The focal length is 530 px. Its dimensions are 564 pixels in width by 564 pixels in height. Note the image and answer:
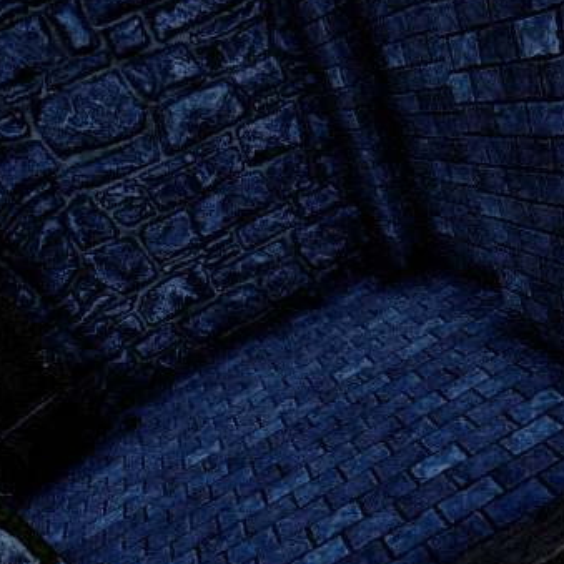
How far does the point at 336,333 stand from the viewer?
5.32m

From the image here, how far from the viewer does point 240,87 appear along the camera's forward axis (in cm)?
555

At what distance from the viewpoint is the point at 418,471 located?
3222 millimetres

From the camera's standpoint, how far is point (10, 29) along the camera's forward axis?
4992 mm

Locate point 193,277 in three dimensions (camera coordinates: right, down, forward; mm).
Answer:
(-935, -3, 5874)

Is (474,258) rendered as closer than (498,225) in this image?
No

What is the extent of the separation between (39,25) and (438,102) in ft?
11.1

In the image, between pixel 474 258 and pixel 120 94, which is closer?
pixel 474 258

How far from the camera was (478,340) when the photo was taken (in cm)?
420

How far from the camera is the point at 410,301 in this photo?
207 inches

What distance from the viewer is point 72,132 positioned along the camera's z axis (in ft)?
17.3

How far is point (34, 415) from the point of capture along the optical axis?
202 inches

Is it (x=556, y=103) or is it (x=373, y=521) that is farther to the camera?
(x=373, y=521)

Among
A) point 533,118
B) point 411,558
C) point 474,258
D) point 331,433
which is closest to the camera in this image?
point 411,558

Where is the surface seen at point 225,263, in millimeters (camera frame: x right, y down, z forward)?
(-600, -147, 5924)

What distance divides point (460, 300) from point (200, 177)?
2825 millimetres

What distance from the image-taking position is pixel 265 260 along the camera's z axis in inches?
237

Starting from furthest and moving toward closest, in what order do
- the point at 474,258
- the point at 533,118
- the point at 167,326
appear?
the point at 167,326 > the point at 474,258 > the point at 533,118

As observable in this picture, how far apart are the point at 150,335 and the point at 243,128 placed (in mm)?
2349

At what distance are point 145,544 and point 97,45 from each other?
4.24 metres

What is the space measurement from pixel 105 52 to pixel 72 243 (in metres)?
1.73

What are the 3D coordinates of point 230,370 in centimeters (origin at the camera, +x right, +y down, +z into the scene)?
(-54, 97, 562)

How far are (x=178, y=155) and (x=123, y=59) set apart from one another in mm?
894
